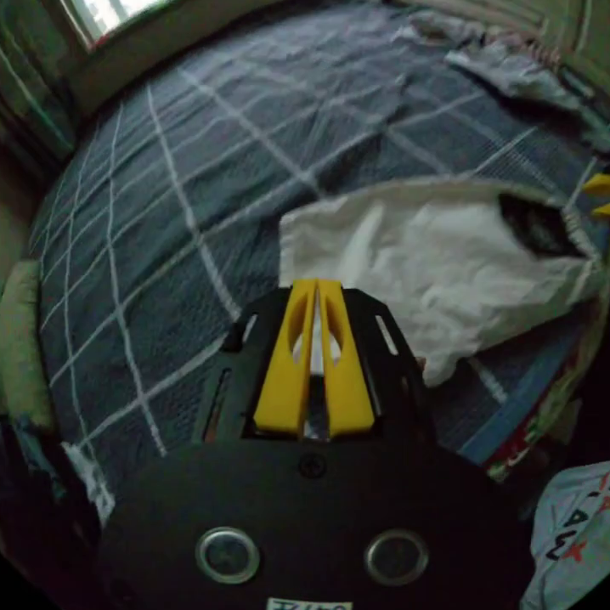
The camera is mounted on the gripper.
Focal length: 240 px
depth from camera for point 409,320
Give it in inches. 10.0 in
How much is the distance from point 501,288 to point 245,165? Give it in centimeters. 47.3 cm
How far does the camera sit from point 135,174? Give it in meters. 0.495 m
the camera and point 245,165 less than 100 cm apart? yep
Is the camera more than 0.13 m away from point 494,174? yep
